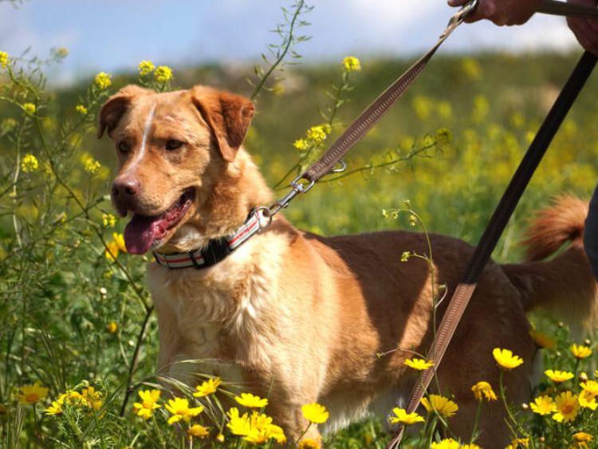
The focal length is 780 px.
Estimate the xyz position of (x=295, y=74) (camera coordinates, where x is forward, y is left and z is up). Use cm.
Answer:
(1983, 9, 380)

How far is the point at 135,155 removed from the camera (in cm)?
293

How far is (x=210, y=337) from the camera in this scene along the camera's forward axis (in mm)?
2898

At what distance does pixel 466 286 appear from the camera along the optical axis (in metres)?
2.92

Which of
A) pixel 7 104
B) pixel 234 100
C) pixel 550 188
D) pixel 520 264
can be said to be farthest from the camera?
pixel 7 104

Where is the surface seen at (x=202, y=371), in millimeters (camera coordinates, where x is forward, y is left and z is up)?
(2881, 354, -540)

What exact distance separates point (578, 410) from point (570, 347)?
1.34 m

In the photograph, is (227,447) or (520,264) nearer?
(227,447)

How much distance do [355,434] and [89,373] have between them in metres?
1.28

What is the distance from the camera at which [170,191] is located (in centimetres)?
286

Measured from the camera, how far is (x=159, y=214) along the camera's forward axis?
2.87 metres

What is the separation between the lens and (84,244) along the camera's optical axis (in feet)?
12.5

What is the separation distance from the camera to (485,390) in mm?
2447

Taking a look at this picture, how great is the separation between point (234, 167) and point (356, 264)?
2.28ft

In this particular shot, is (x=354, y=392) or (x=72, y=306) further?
(x=72, y=306)

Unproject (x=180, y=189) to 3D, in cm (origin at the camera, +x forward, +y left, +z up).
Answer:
(291, 44, 13)

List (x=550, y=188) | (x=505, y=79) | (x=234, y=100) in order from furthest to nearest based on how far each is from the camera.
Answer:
(x=505, y=79), (x=550, y=188), (x=234, y=100)

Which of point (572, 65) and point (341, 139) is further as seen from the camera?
point (572, 65)

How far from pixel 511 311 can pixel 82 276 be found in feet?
6.60

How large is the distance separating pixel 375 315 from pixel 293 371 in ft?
1.75

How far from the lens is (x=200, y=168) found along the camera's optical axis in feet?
9.74

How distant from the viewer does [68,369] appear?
11.6 feet

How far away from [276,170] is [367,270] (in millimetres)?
6368
